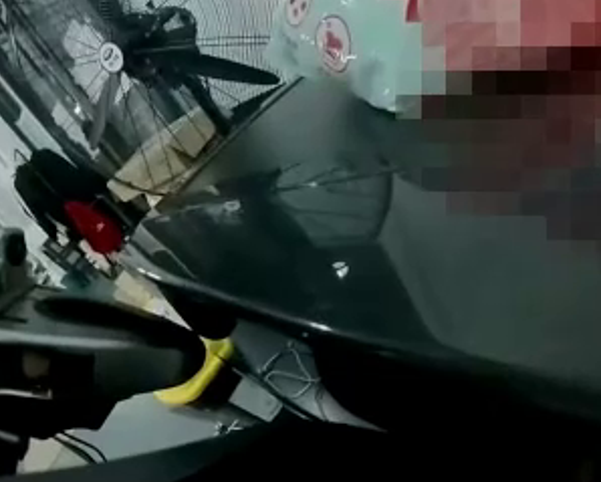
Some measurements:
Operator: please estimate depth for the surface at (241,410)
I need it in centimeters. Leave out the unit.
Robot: 60.6
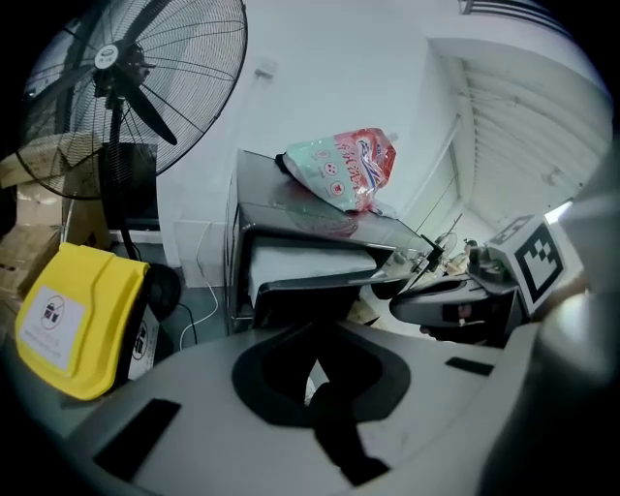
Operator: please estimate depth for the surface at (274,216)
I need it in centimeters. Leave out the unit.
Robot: 14.3
